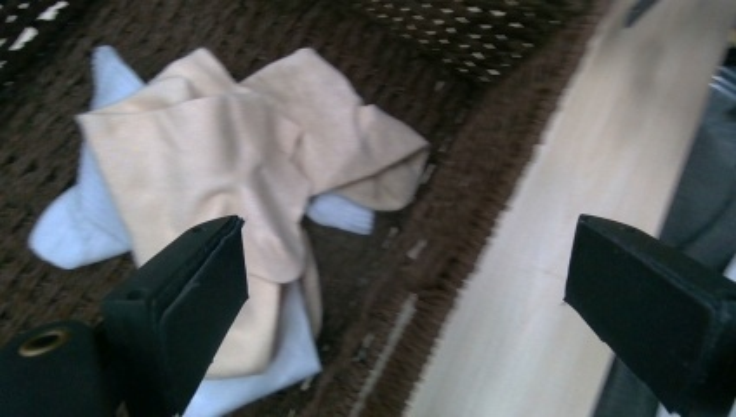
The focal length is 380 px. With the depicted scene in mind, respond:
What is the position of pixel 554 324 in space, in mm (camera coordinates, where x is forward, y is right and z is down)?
(261, 130, 80)

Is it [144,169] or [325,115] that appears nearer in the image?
[144,169]

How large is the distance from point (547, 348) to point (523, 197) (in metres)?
0.106

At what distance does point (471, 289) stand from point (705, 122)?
0.334 metres

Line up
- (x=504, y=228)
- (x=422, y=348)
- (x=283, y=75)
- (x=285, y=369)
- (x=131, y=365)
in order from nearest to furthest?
(x=131, y=365) → (x=422, y=348) → (x=285, y=369) → (x=283, y=75) → (x=504, y=228)

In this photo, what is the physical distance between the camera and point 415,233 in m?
0.198

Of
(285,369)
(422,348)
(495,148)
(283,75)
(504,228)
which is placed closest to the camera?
(422,348)

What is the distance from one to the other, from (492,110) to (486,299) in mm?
126

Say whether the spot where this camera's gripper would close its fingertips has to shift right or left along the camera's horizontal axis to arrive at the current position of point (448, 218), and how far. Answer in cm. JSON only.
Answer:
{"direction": "right", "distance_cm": 2.8}

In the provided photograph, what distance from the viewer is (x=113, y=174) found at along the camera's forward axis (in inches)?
6.95

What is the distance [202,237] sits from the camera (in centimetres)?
8.1

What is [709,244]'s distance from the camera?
363mm

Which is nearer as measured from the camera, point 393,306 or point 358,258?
point 393,306

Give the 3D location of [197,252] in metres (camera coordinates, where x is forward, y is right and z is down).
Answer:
(0.074, -0.034, 0.009)

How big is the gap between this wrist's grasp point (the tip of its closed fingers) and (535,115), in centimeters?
8.0

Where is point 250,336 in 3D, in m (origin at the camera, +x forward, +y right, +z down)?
(0.187, -0.059, 0.063)

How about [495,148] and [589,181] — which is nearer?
[495,148]

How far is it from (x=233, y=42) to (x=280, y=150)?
0.277ft

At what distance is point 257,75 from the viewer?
21.7 centimetres

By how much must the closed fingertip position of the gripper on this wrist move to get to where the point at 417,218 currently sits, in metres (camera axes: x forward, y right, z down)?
(0.094, 0.017, -0.002)

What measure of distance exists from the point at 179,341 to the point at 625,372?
402 millimetres

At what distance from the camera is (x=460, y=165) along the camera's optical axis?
0.197 m

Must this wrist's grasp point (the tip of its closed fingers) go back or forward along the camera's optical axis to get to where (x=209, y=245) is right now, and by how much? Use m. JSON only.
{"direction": "back", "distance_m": 0.035}

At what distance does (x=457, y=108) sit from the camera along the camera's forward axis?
261 mm

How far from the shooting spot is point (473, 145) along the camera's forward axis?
200 millimetres

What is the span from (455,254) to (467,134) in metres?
0.100

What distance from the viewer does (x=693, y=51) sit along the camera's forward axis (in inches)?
12.38
